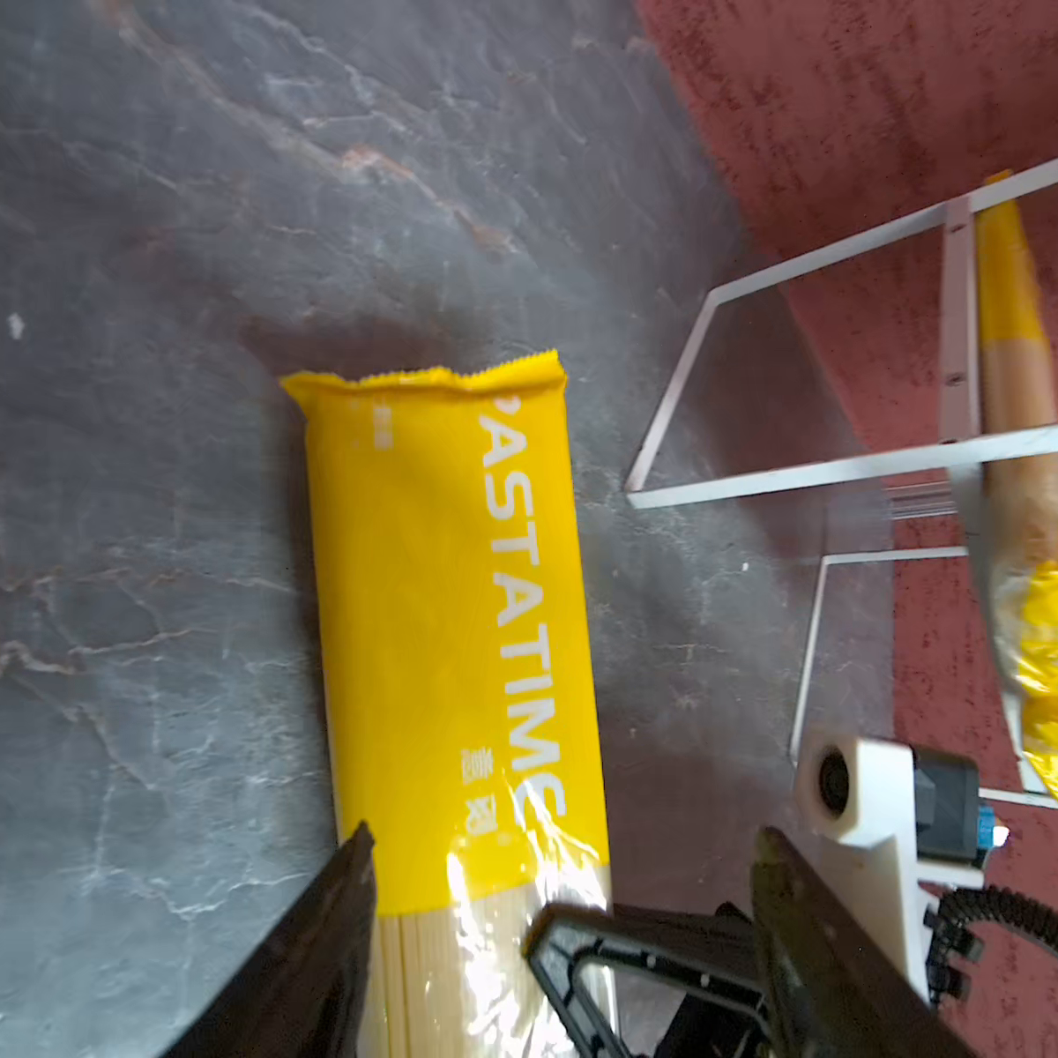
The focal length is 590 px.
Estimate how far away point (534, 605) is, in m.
0.183
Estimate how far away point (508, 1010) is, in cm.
16.9
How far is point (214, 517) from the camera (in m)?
0.167
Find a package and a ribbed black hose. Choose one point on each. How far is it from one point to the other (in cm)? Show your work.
Package: at (438, 453), depth ≈ 17.7 cm
Ribbed black hose: at (967, 905), depth ≈ 18.3 cm
Difference in the image plane ≈ 20.8 cm
Depth difference = 18.3 − 17.7 = 0.6 cm
Total distance = √(difference in the image plane² + depth difference²) = √(20.8² + 0.6²) = 20.8 cm
